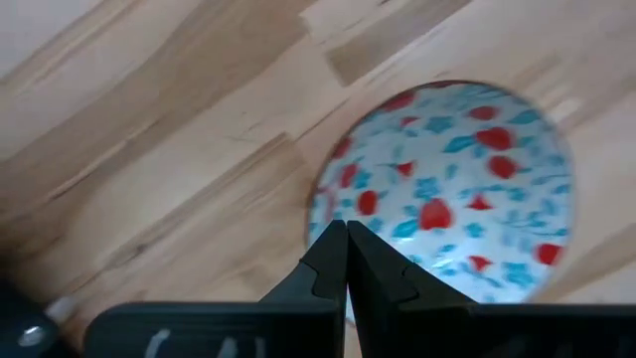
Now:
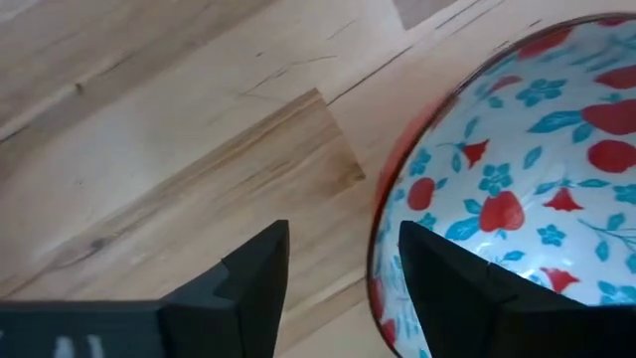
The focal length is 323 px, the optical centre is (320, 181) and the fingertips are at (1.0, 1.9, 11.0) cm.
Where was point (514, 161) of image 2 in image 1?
[437, 175]
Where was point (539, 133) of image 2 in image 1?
[450, 153]
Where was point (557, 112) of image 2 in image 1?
[458, 137]
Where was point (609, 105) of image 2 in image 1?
[488, 130]
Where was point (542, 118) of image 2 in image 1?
[449, 142]
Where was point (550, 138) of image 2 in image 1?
[458, 156]
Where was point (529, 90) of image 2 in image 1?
[431, 123]
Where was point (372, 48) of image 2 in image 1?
[322, 101]
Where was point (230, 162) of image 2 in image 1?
[228, 186]
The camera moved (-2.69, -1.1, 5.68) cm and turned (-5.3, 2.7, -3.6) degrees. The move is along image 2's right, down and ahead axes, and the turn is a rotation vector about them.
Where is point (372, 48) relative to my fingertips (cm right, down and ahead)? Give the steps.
Match in image 1: (322, 101)
Lens distortion: small
Corrected for the turn = (322, 101) rotated by (5.3, -2.7, 3.6) degrees = (313, 68)
Shift in x = 313 - 372 = -59 px
Pixels from centre = 313 - 320 = -7 px
Depth = (focal length · move right - pixels from centre · move ahead) / shift = (323 · (-2.69) - (-7) · 5.68) / (-59) = (-868.87 - (-39.76)) / (-59) = -829.11 / (-59) = 14.1 cm
Right of the camera = (x - centre x) · depth / focal length = (372 - 320) · 14.1 / 323 = 2.3 cm
Down from the camera = (y - centre y) · depth / focal length = (48 - 181) · 14.1 / 323 = -5.8 cm
From the fingertips = (right, down, depth) - fingertips = (2.3, -5.8, 14.1) - (1.0, 1.9, 11.0) = (1.3, -7.7, 3.1) cm
Between the fingers? no
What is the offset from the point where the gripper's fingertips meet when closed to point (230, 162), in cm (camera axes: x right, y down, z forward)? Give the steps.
Match in image 1: (228, 186)
Lens distortion: small
Corrected for the turn = (228, 186) rotated by (5.3, -2.7, 3.6) degrees = (212, 150)
Shift in x = 212 - 230 = -18 px
Pixels from centre = 212 - 320 = -108 px
Depth = (focal length · move right - pixels from centre · move ahead) / shift = (323 · (-2.69) - (-108) · 5.68) / (-18) = (-868.87 - (-613.44)) / (-18) = -255.43 / (-18) = 14.2 cm
Right of the camera = (x - centre x) · depth / focal length = (230 - 320) · 14.2 / 323 = -4.0 cm
Down from the camera = (y - centre y) · depth / focal length = (162 - 181) · 14.2 / 323 = -0.8 cm
From the fingertips = (right, down, depth) - fingertips = (-4.0, -0.8, 14.2) - (1.0, 1.9, 11.0) = (-5.0, -2.7, 3.2) cm
Between the fingers? no
